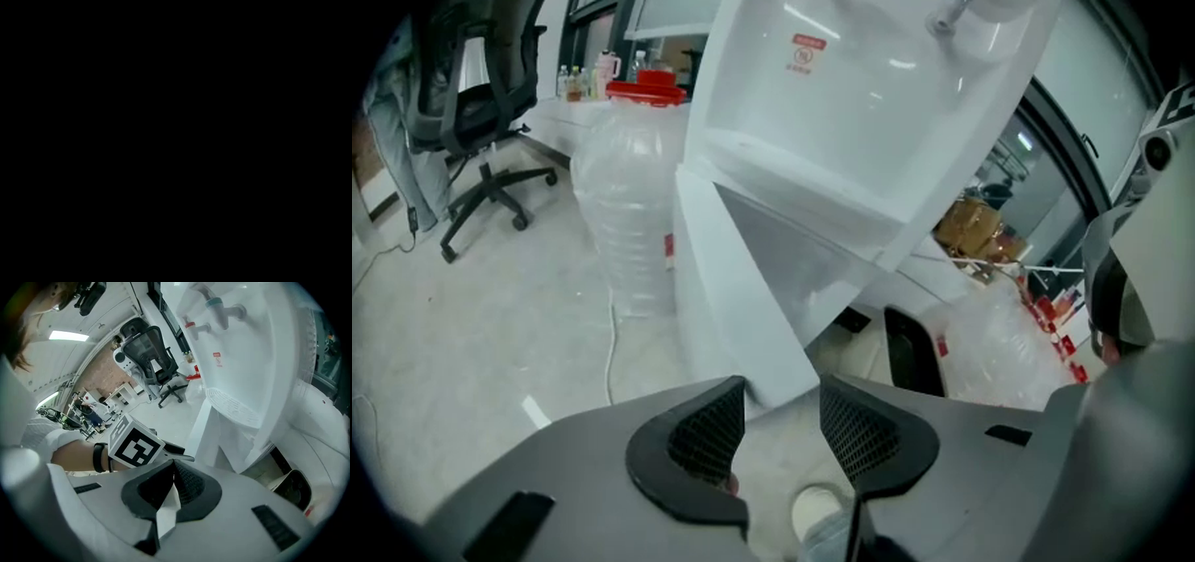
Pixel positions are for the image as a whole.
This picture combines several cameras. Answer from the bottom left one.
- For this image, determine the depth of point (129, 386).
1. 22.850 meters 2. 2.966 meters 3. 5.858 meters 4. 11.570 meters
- 2.
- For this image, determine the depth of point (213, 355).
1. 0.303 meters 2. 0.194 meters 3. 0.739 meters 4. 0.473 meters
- 2.
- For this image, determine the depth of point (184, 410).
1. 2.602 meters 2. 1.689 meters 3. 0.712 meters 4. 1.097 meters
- 4.
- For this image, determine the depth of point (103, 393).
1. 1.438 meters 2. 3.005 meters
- 2.
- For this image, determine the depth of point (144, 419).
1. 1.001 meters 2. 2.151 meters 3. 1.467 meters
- 3.
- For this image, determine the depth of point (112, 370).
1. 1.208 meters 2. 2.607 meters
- 2.
